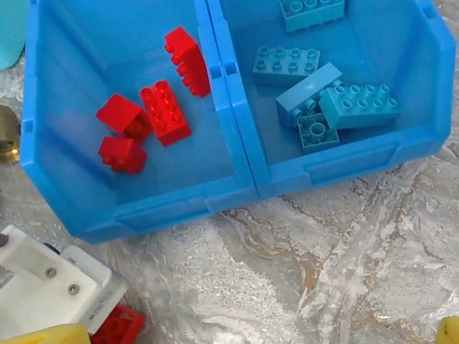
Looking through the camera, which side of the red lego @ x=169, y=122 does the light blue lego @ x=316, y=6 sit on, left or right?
right
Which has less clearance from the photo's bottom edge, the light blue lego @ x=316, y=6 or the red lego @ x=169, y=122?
the red lego
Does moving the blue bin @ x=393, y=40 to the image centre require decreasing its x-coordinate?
yes
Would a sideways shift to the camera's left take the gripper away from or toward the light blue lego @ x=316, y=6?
away from
